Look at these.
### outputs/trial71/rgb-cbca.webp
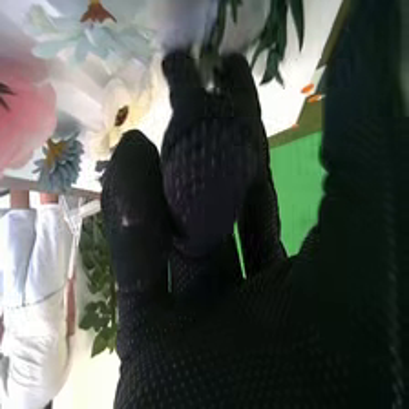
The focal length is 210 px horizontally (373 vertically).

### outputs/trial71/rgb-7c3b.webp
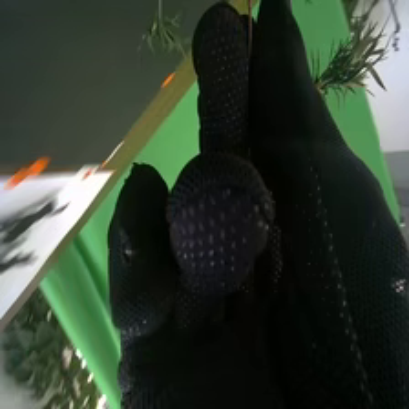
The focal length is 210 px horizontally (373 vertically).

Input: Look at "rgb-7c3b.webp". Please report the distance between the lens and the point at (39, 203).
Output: That's 0.220 m.
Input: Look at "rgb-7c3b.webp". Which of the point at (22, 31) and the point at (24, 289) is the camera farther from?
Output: My answer is the point at (24, 289).
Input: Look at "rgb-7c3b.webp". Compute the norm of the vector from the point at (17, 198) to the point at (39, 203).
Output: Roughly 0.037 m in a straight line.
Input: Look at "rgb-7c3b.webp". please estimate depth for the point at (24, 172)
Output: Close to 0.170 m.
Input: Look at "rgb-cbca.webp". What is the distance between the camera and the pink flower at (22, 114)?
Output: I'd estimate 0.105 m.
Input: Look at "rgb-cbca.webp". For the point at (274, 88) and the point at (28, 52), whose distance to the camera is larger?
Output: It would be the point at (274, 88).
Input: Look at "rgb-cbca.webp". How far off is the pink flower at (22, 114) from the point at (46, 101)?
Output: Straight line: 0.012 m.
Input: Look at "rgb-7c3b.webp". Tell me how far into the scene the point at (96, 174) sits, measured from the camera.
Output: I'd estimate 0.302 m.
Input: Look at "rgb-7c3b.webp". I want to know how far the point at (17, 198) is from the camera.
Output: Its depth is about 0.185 m.
